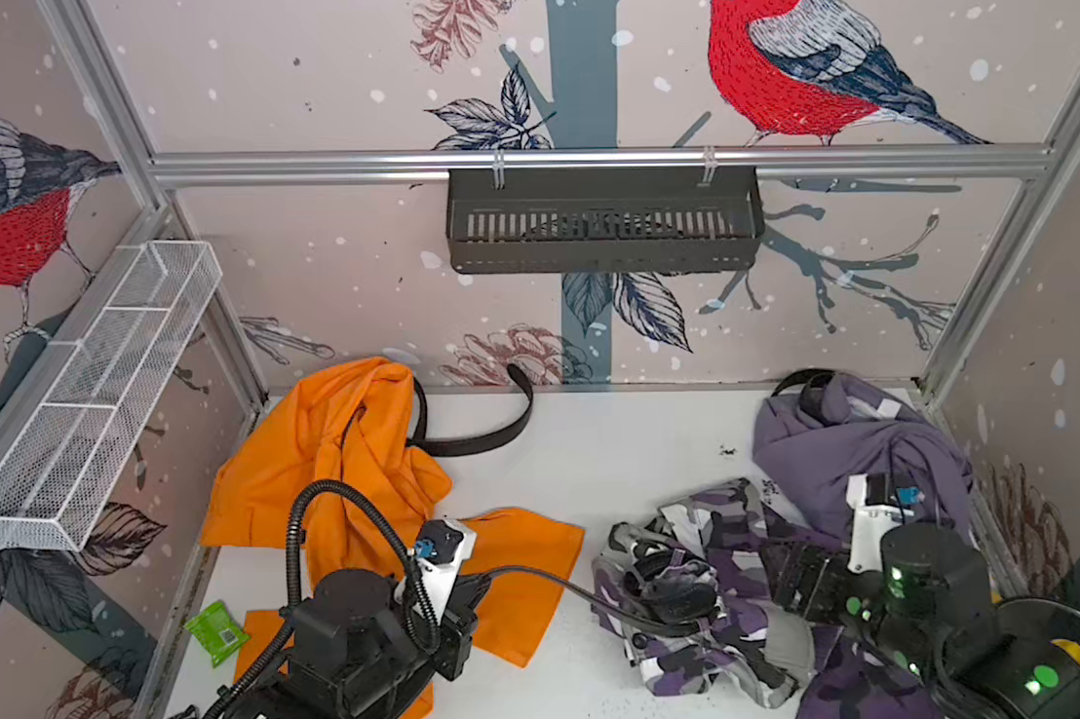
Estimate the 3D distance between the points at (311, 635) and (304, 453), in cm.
56.9
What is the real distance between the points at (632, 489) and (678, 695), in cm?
37.0
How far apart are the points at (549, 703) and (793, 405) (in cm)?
62.9
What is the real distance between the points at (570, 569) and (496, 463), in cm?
22.5
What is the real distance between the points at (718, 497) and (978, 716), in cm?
52.9
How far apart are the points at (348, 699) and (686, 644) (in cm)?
35.7
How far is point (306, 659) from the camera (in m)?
0.538
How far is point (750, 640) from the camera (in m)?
0.799
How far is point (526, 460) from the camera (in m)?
1.136
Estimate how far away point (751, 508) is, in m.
0.996
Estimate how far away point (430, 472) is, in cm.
107.0
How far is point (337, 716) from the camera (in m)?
0.547
